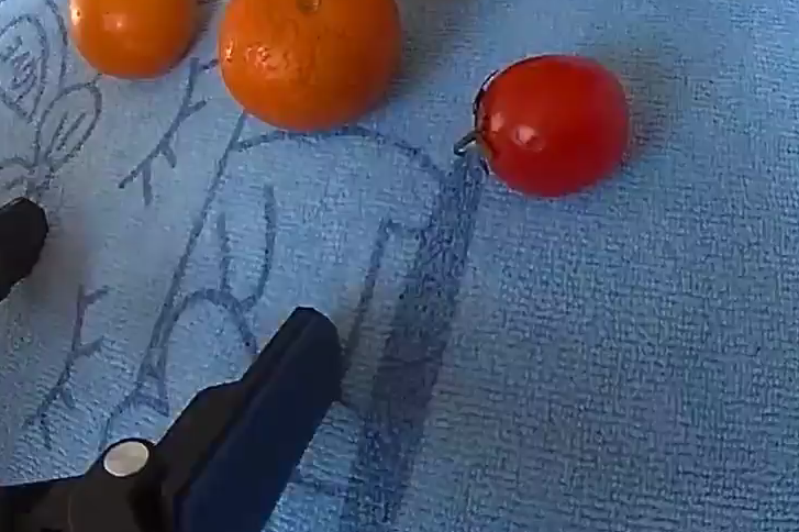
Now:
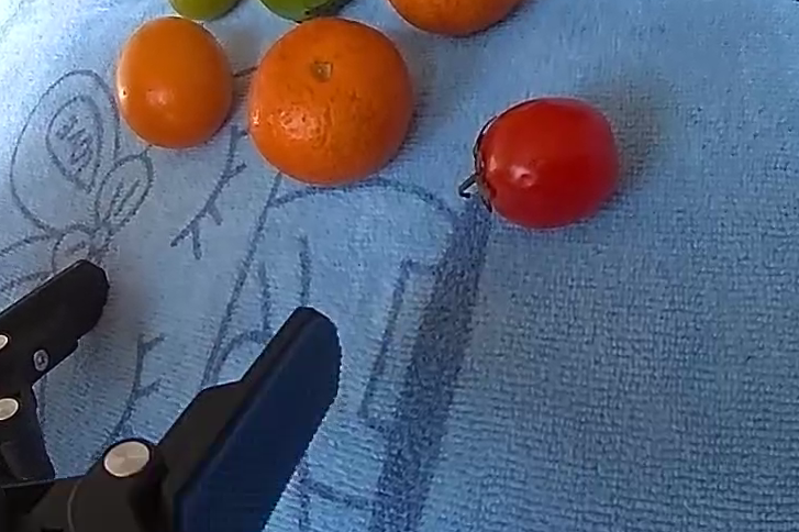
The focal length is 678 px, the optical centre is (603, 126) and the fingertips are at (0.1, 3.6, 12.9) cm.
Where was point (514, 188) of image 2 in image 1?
[519, 151]
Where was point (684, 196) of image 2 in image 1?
[693, 172]
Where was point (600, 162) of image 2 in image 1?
[609, 129]
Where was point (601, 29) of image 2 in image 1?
out of view
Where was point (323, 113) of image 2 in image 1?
[307, 52]
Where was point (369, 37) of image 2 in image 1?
out of view
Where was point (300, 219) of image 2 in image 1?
[266, 167]
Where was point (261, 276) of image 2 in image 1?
[219, 228]
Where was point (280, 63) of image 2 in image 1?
out of view
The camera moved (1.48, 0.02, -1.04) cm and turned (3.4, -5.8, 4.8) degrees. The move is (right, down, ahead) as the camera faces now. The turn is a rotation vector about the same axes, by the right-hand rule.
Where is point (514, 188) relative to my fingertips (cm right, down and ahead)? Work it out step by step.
In image 1: (519, 151)
Lens distortion: small
With the camera's turn undone = (519, 151) rotated by (-3.4, 5.8, -4.8) degrees = (592, 195)
Shift in x = 592 - 514 = 78 px
Pixels from centre = 592 - 603 = -11 px
Depth = (focal length * move right - pixels from centre * move ahead) / shift = (678 * 1.48 - (-11) * (-1.04)) / 78 = (1003.44 - 11.44) / 78 = 992 / 78 = 12.7 cm
Right of the camera = (x - centre x) * depth / focal length = (514 - 603) * 12.7 / 678 = -1.7 cm
Down from the camera = (y - centre y) * depth / focal length = (188 - 126) * 12.7 / 678 = 1.2 cm
Offset = (right, down, depth) - fingertips = (-1.7, 1.2, 12.7) - (0.1, 3.6, 12.9) = (-1.8, -2.4, -0.2) cm
Would closing now pinch that exact spot? no
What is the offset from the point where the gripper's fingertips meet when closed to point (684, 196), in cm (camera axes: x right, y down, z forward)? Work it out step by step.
In image 1: (693, 172)
Lens distortion: small
With the camera's turn undone = (693, 172) rotated by (-3.4, 5.8, -4.8) degrees = (770, 203)
Shift in x = 770 - 684 = 86 px
Pixels from centre = 770 - 603 = 167 px
Depth = (focal length * move right - pixels from centre * move ahead) / shift = (678 * 1.48 - 167 * (-1.04)) / 86 = (1003.44 - (-173.68)) / 86 = 1177.12 / 86 = 13.7 cm
Right of the camera = (x - centre x) * depth / focal length = (684 - 603) * 13.7 / 678 = 1.6 cm
Down from the camera = (y - centre y) * depth / focal length = (196 - 126) * 13.7 / 678 = 1.4 cm
Offset = (right, down, depth) - fingertips = (1.6, 1.4, 13.7) - (0.1, 3.6, 12.9) = (1.5, -2.2, 0.8) cm
Would closing now pinch that exact spot? no
